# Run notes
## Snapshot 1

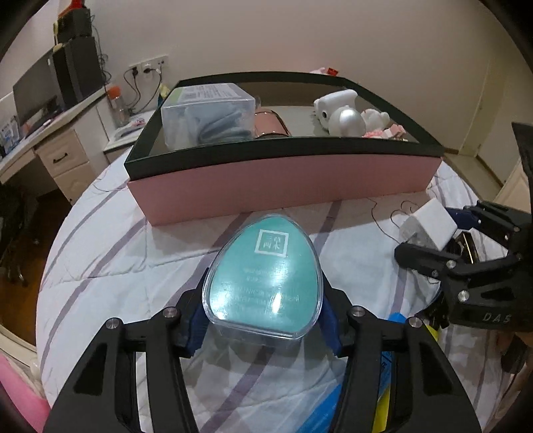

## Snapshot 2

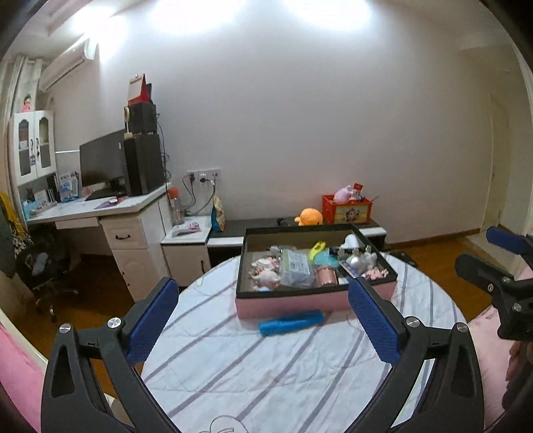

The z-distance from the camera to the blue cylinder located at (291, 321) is 282 millimeters.
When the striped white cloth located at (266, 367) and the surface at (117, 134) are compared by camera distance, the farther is the surface at (117, 134).
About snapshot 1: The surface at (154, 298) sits 107 millimeters from the camera.
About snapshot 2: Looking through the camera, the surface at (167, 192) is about 1291 millimeters away.
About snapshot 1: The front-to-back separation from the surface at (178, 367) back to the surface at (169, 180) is 66 millimeters.
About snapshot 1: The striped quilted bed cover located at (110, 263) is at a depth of 119 millimeters.
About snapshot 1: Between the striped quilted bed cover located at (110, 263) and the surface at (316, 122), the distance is 280 millimeters.
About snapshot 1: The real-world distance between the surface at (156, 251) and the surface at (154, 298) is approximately 35 millimeters.
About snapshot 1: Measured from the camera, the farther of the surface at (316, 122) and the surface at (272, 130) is the surface at (316, 122).
